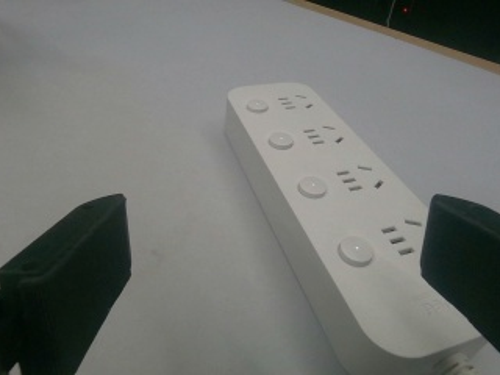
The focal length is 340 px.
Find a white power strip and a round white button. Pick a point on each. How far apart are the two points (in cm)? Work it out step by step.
White power strip: pixel (346, 214), depth ~ 16.3 cm
Round white button: pixel (355, 250), depth ~ 14.7 cm
Gap in the image plane ~ 1.4 cm
Depth gap = 16.3 - 14.7 = 1.6 cm
Total distance = sqrt(gap in the image plane**2 + depth gap**2) = sqrt(1.4**2 + 1.6**2) = 2.1 cm
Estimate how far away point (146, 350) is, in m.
0.142
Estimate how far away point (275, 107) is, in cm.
23.5
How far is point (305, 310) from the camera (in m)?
0.161
